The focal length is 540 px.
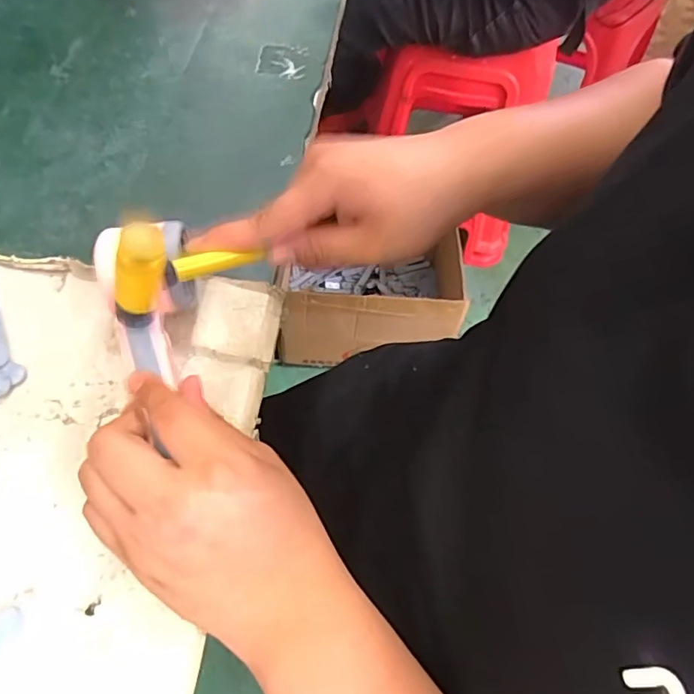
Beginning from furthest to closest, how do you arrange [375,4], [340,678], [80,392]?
[375,4] → [80,392] → [340,678]

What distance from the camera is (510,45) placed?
884 mm

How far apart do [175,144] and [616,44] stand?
1.185 m

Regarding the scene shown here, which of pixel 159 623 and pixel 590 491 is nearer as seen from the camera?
pixel 590 491

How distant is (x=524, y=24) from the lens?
0.860 m

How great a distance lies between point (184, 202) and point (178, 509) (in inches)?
10.77

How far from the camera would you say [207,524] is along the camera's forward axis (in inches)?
8.99

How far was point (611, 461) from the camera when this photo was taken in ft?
0.793

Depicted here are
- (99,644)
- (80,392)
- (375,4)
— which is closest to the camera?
(99,644)

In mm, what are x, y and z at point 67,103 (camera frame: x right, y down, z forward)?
(-257, -222, 459)

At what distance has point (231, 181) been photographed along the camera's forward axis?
1.419 ft

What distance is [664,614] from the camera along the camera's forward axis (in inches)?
7.93

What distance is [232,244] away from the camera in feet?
0.987

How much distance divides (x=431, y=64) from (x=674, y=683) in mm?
1013

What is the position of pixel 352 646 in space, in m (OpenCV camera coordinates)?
(0.000, 0.133, 0.249)

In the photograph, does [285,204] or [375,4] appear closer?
[285,204]

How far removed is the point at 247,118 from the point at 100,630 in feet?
1.331

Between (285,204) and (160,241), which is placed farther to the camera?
(285,204)

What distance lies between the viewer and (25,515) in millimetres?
287

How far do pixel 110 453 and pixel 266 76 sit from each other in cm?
40.0

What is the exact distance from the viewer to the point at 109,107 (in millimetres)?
461

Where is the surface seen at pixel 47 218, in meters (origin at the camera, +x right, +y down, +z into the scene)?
(-0.234, -0.100, 0.393)

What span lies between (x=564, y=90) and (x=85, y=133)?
1.724 m
